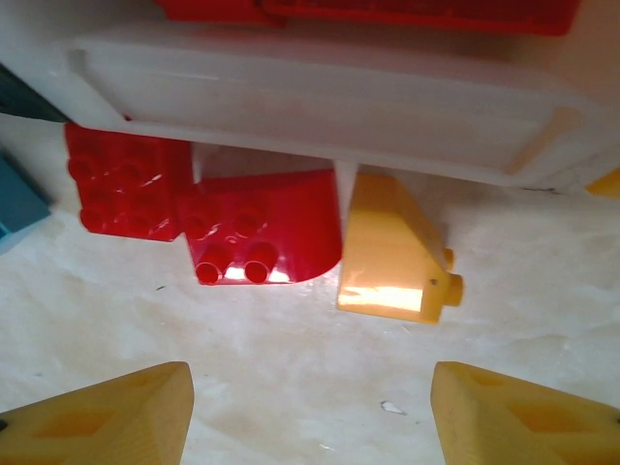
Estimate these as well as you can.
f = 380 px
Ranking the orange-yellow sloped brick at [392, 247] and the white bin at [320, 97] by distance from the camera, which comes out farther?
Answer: The orange-yellow sloped brick
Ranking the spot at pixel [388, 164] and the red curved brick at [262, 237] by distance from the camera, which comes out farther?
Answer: The red curved brick at [262, 237]
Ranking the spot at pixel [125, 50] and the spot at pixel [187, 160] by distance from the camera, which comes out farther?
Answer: The spot at pixel [187, 160]
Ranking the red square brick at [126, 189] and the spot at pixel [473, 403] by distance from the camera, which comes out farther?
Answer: The red square brick at [126, 189]
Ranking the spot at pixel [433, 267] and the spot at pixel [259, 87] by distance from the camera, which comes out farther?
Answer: The spot at pixel [433, 267]
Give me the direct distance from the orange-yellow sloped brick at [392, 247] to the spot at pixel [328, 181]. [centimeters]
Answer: 3.4 centimeters
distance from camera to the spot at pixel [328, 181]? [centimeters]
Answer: 12.0 centimeters
